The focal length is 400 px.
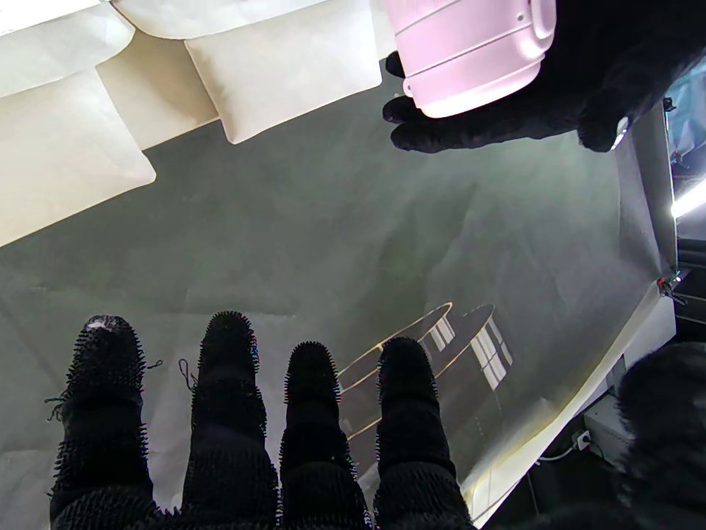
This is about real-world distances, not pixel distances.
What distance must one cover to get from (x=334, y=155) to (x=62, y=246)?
0.432m

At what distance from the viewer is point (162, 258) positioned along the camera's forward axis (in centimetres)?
52.7

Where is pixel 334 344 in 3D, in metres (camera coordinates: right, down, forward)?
(-0.035, 0.142, 0.714)

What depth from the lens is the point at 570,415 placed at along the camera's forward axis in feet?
3.386

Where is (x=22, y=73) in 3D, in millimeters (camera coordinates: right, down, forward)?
(-373, -216, 417)

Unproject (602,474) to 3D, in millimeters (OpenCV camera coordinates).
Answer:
(1356, 1145, 2310)

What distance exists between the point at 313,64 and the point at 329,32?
57 millimetres

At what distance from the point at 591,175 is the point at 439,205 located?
0.543 meters

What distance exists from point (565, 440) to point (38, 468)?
2.651 m

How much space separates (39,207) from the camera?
441 mm

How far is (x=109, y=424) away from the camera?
0.086m

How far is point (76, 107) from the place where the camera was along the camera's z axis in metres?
0.460

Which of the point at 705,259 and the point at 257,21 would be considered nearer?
the point at 257,21

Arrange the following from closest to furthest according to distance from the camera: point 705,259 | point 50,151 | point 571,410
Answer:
1. point 50,151
2. point 571,410
3. point 705,259

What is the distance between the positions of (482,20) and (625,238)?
129.7 centimetres

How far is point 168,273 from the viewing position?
53.3cm

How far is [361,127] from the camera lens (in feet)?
2.366

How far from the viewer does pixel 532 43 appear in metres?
0.188

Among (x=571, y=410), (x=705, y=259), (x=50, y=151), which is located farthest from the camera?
(x=705, y=259)

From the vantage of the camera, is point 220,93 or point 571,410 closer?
point 220,93

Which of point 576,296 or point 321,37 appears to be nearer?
point 321,37

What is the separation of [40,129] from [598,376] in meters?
1.303

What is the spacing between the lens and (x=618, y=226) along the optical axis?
1219 mm
